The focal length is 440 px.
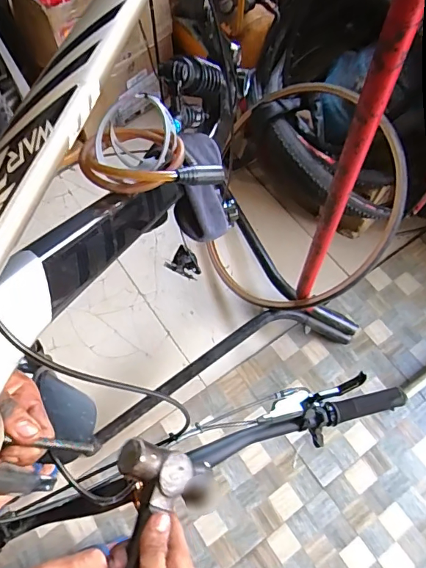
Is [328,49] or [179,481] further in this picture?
[328,49]

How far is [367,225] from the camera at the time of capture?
1.47m

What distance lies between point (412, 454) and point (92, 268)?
45.13 inches

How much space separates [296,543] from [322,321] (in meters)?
0.58

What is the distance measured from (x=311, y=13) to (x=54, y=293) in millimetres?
1372

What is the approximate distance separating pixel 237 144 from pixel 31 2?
77.5cm

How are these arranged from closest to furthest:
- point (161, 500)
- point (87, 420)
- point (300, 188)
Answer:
point (161, 500)
point (87, 420)
point (300, 188)

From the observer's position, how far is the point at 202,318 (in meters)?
1.35

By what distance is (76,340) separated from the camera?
1.32m

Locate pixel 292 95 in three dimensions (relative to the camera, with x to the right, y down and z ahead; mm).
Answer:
(241, -569, 1327)

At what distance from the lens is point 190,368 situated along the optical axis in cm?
120.8

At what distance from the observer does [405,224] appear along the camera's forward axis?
147.3 cm

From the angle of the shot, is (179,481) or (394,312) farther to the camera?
(394,312)

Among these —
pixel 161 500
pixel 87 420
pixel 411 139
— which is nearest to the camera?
pixel 161 500

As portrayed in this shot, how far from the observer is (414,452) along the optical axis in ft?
3.94

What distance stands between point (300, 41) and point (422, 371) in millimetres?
1079

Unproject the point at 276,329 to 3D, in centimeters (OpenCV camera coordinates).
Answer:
(19.1, 13.8, 131.9)

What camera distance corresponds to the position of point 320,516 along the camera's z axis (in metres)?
1.13

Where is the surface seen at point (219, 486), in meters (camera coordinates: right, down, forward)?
(0.017, 0.538, 1.169)

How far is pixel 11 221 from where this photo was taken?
0.902ft

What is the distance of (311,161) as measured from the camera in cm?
125.9

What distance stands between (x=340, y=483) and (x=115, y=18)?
46.25 inches
